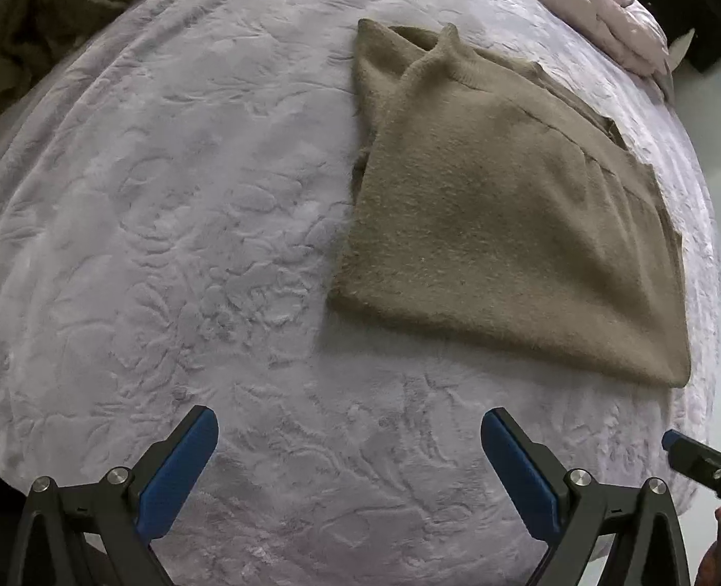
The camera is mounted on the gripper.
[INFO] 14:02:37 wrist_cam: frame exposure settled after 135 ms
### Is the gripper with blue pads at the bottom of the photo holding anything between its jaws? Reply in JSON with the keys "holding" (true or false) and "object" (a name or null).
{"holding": false, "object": null}

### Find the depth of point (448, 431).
About 15 centimeters.

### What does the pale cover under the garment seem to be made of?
It seems to be made of a soft, plush fabric with a raised pattern.

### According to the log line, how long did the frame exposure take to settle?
135 ms

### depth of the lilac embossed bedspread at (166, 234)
About 14 centimeters.

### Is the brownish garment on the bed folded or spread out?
Folded

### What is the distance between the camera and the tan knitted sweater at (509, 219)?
About 17 centimeters.

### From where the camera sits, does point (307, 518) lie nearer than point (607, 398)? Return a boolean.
True

